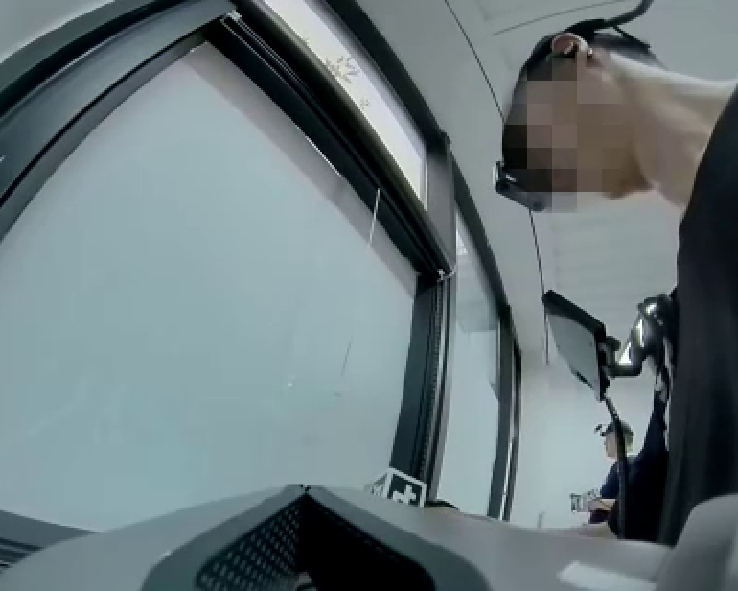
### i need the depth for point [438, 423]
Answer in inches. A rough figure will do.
It's roughly 26 inches from the lens.

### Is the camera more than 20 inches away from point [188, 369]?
nope

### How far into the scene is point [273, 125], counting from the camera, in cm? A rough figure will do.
That's 46 centimeters.

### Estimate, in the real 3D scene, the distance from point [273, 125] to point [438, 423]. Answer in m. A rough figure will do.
Close to 0.71 meters.

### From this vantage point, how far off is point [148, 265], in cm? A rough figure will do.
The depth is 26 centimeters.

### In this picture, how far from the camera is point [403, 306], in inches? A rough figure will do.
Somewhere near 30 inches.

